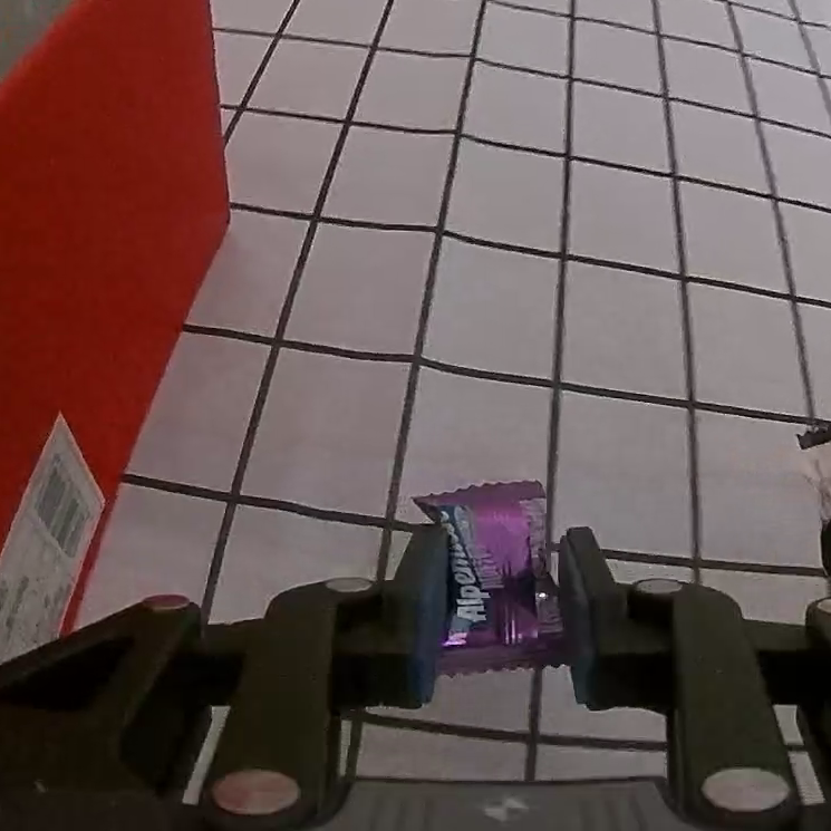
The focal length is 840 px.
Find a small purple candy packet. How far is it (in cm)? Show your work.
Pixel: (501, 587)
Edge pixels: (478, 485), (502, 669)
Span in pixels = √((502 − 478)² + (669 − 485)²) = 186 px
Real span ≈ 3.4 cm
Depth = focal length × real span / span in pixels = 840 × 3.4 / 186 = 15.4 cm
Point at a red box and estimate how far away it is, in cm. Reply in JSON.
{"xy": [74, 48], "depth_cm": 12.0}
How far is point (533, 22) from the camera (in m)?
0.32
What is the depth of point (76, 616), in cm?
15.9
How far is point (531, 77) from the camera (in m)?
0.29
